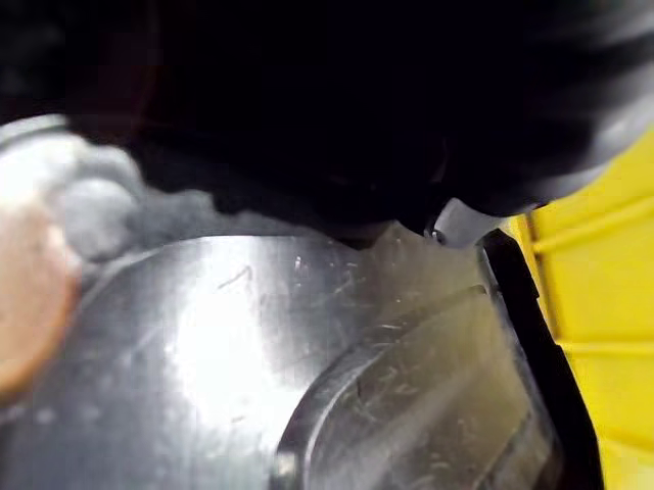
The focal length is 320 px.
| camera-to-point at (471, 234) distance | 3.5 in. |
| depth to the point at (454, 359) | 5.3 in. |
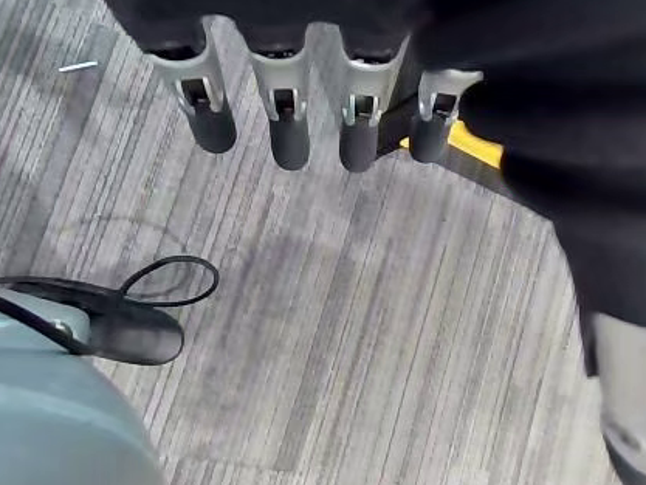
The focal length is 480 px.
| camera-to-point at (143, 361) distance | 22.8 in. |
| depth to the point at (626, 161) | 2.5 in. |
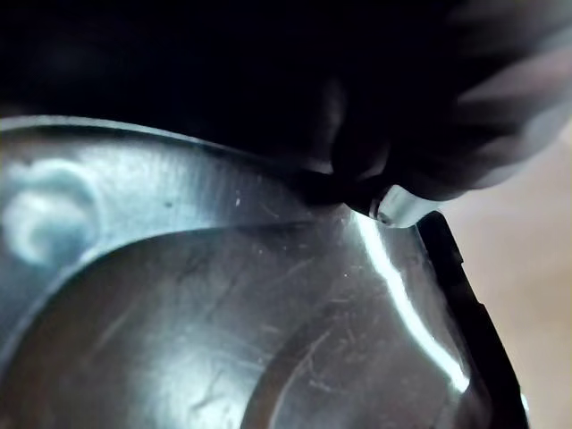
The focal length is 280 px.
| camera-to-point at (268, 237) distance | 4.3 in. |
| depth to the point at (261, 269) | 4.2 in. |
